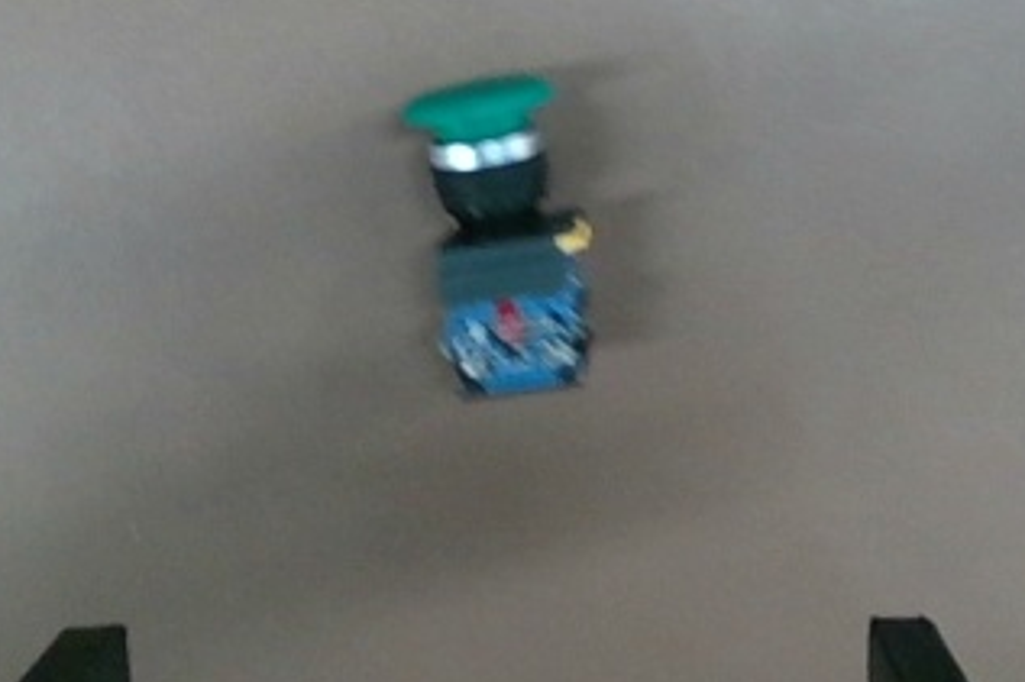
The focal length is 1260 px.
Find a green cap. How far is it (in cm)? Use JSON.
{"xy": [493, 105], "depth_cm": 30.7}
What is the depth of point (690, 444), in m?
0.343
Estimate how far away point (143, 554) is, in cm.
36.4
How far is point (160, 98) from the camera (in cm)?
34.2
